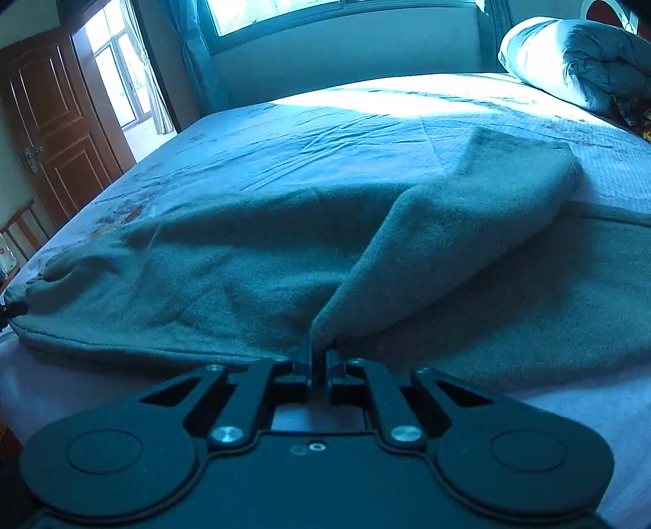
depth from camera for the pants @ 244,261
0.231 m

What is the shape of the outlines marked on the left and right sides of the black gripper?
The outlines are round.

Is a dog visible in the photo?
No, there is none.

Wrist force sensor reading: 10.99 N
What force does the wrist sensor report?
The wrist sensor reports a force of 10.99 N.

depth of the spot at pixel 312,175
0.358 m

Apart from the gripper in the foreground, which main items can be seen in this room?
Bed, grey-green garment, folded quilt, wooden door, windows, curtains, part of a wooden chair

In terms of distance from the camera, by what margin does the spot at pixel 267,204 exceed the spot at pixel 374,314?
0.114 m

